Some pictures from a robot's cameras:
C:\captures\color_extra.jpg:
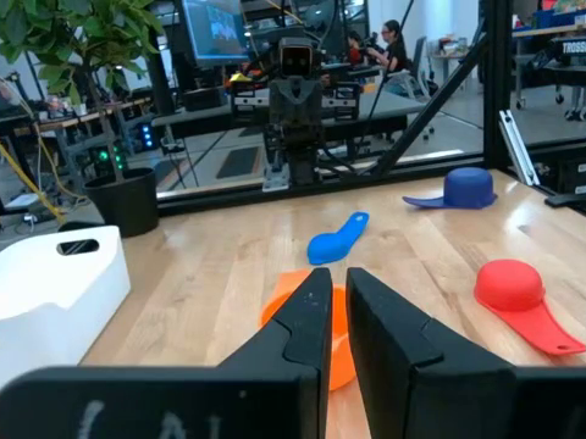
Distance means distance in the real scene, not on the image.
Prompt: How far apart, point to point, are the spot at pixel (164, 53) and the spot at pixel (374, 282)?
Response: 1.249 m

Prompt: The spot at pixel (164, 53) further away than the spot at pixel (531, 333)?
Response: yes

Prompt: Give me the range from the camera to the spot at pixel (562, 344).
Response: 0.292 m

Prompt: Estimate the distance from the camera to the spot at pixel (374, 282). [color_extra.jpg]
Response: 0.094 m

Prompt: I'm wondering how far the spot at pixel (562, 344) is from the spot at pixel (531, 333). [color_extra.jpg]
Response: 0.025 m

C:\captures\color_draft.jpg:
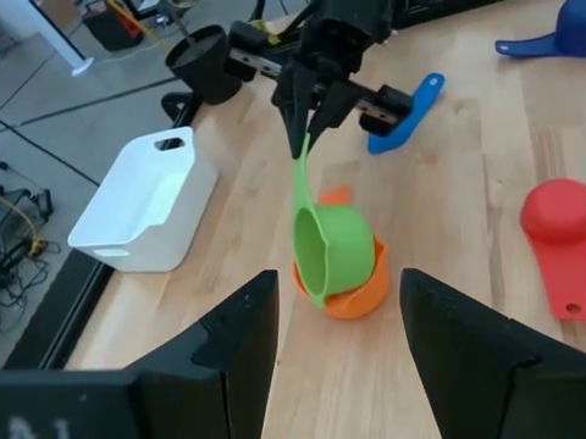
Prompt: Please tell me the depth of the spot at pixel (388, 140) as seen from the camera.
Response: 0.477 m

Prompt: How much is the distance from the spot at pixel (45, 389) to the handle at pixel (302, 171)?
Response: 0.308 m

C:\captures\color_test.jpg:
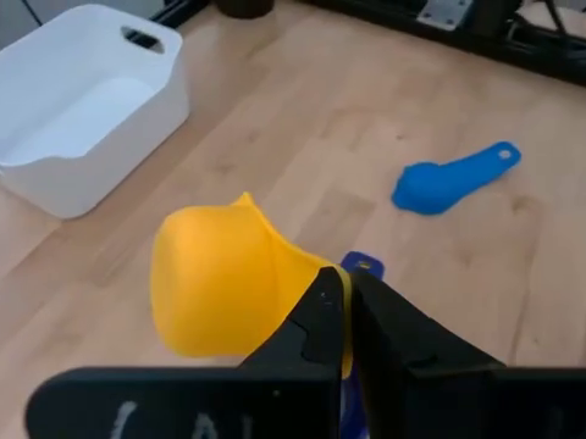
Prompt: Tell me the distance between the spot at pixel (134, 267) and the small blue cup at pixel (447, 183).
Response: 0.278 m

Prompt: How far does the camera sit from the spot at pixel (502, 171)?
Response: 0.372 m

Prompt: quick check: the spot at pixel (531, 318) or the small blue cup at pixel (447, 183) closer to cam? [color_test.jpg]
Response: the spot at pixel (531, 318)

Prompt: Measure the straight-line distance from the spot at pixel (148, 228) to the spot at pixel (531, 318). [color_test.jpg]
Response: 0.321 m

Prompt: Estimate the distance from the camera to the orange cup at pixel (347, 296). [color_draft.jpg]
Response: 0.333 m

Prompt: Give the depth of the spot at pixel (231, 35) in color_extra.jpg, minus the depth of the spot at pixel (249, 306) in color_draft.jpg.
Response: 1.189 m

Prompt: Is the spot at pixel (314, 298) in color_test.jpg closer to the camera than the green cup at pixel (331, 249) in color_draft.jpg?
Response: yes

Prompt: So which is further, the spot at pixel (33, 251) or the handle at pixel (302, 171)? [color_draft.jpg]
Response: the spot at pixel (33, 251)

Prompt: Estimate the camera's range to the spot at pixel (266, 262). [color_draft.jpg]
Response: 0.456 m

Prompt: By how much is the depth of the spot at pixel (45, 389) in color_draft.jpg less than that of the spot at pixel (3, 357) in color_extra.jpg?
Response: 0.308 m

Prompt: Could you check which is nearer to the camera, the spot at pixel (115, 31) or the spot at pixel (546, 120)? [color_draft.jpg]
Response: the spot at pixel (546, 120)

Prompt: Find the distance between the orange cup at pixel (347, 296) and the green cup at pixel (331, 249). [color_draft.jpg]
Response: 0.051 m

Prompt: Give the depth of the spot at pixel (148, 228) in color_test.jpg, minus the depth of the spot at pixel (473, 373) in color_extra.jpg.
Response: 0.304 m

